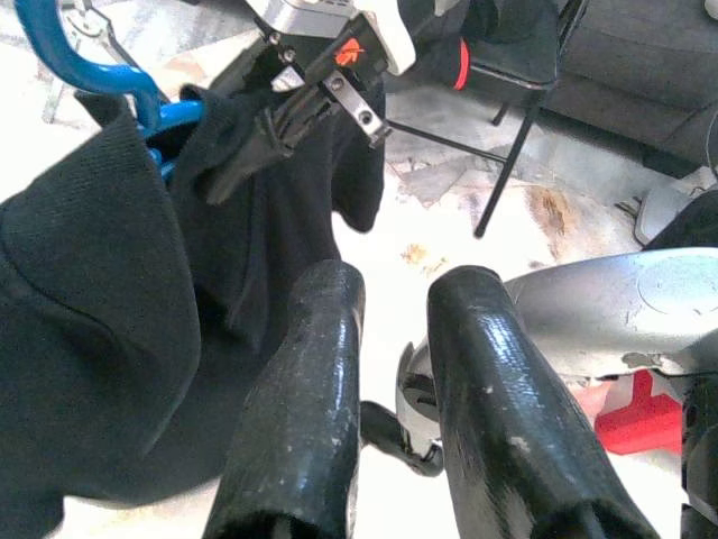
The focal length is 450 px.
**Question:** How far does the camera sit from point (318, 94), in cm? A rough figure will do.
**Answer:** About 23 centimetres from the camera.

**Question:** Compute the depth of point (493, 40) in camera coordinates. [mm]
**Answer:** It's 831 millimetres away.

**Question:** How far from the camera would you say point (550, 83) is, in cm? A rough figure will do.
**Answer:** That's 83 centimetres.

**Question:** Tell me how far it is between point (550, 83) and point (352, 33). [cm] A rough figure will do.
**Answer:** About 75 centimetres.

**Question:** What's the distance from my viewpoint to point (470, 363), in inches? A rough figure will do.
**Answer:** I'd estimate 3 inches.

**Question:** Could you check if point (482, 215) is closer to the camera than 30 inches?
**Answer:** no

